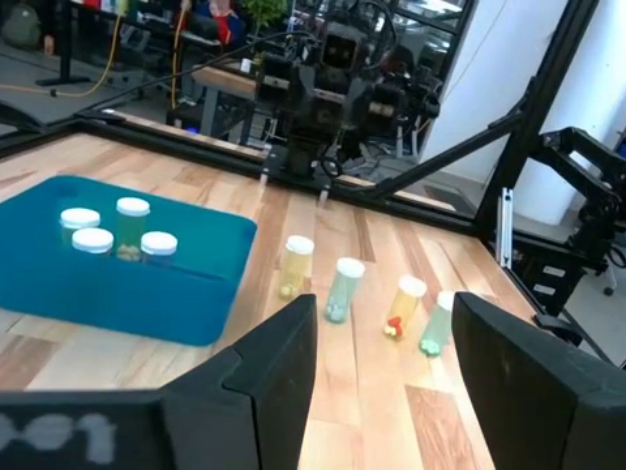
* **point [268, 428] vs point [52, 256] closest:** point [268, 428]
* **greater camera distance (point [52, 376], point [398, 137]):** point [398, 137]
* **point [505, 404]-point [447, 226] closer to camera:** point [505, 404]
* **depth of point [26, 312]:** 13.1 in
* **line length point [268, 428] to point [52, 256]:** 11.7 in
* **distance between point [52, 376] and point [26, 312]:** 2.8 in
